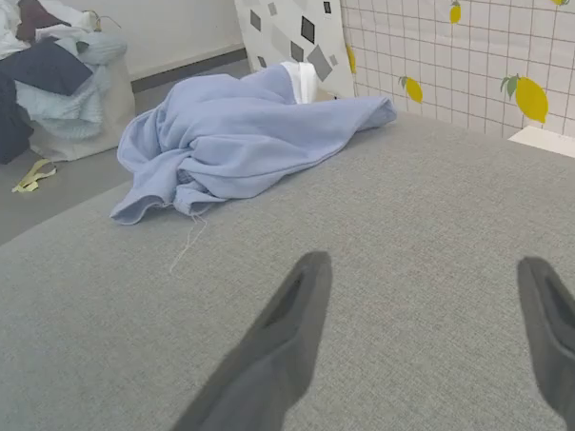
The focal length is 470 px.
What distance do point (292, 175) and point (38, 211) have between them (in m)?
1.111

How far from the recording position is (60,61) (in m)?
1.395

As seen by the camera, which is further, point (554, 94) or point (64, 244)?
point (554, 94)

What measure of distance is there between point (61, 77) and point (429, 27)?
97.0 cm

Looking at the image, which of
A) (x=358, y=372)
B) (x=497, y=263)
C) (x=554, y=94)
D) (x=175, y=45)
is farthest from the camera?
(x=175, y=45)

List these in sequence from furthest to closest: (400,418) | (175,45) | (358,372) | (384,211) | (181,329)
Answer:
(175,45) > (384,211) > (181,329) > (358,372) > (400,418)

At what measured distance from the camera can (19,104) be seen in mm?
1459

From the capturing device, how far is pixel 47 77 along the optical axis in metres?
1.403

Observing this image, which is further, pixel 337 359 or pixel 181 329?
pixel 181 329

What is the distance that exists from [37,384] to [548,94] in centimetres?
94.3

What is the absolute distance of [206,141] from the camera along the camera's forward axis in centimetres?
45.1

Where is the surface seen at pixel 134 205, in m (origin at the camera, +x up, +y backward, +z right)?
(0.008, -0.466, -0.131)

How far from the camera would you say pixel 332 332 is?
0.300m

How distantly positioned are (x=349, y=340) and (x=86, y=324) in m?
0.200

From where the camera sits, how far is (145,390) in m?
0.314

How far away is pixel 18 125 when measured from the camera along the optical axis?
1508 mm

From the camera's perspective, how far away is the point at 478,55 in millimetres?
978

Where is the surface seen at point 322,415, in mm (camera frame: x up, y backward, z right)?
(-109, -257, 19)

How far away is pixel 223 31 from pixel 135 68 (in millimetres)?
397

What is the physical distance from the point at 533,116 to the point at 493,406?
2.880 feet

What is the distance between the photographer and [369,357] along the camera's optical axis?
27.5 cm

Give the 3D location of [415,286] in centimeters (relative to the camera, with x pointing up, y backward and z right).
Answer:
(-4.9, -31.0, 8.7)

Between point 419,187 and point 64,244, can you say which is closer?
point 419,187
